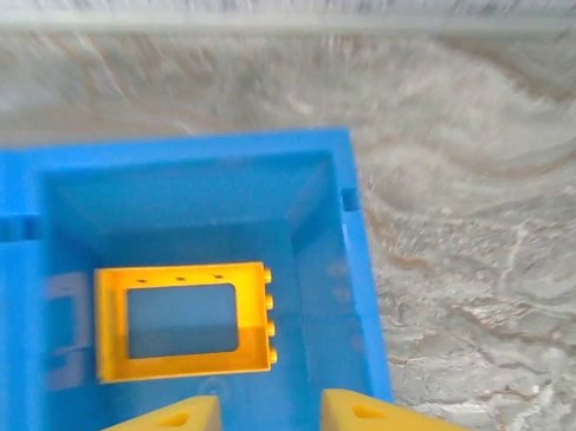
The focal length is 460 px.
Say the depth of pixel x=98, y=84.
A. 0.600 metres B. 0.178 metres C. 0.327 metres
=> C.
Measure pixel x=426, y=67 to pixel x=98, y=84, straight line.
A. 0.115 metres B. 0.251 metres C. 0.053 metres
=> B.
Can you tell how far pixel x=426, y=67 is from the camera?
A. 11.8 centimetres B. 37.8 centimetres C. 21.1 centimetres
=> B.
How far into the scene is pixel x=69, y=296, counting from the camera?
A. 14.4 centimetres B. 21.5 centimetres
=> B.
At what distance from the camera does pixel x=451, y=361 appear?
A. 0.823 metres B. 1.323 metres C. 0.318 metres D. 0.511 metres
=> C.
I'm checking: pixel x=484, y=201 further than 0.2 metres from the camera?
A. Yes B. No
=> A.
